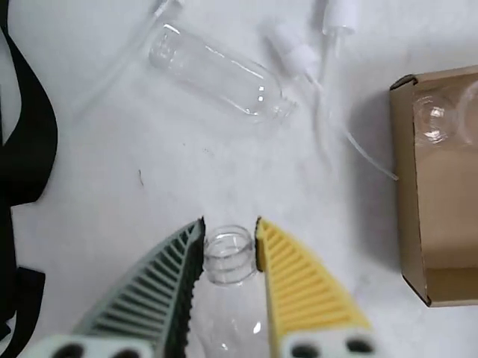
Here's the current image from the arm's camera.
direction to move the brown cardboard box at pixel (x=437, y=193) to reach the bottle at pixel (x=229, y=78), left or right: left
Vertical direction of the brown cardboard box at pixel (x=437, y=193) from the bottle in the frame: down
